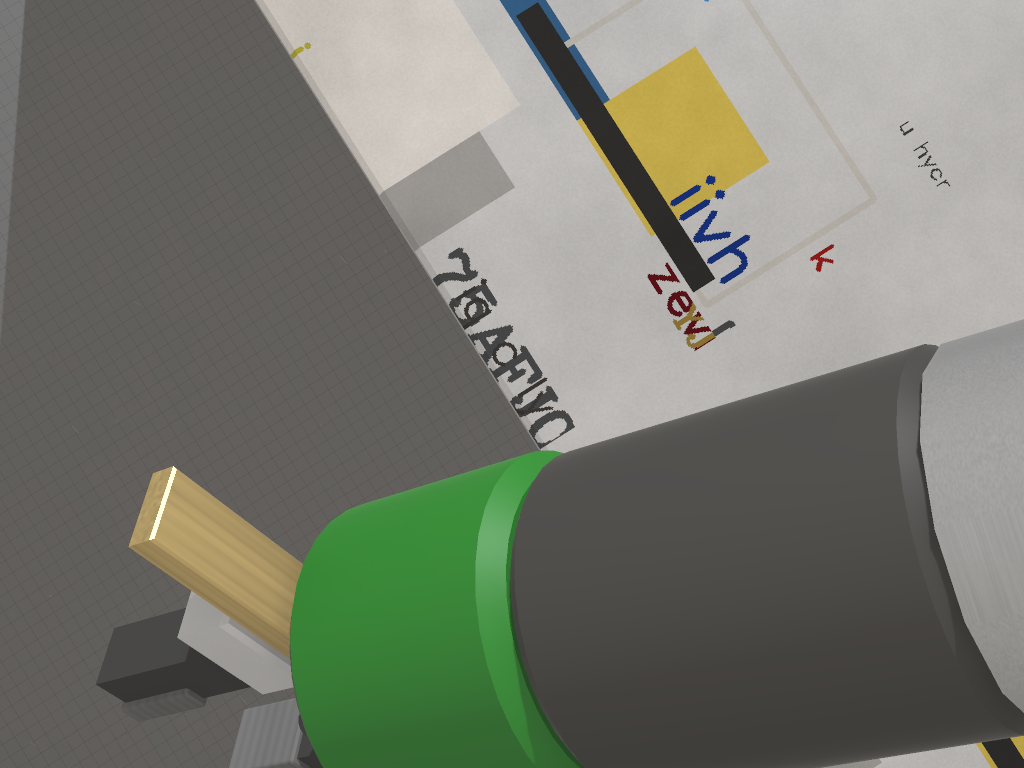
- the spot at <26, 428> z-depth (centimetres): 140.8
- the spot at <692, 639> camera range (centimetres): 23.2
- lens-to-spot at <331, 638> distance (centimetres): 26.8
- the spot at <183, 419> depth (centimetres): 140.8
- the spot at <970, 752> z distance from camera (centimetres): 48.7
- distance from camera to the spot at <710, 724> (centimetres): 23.7
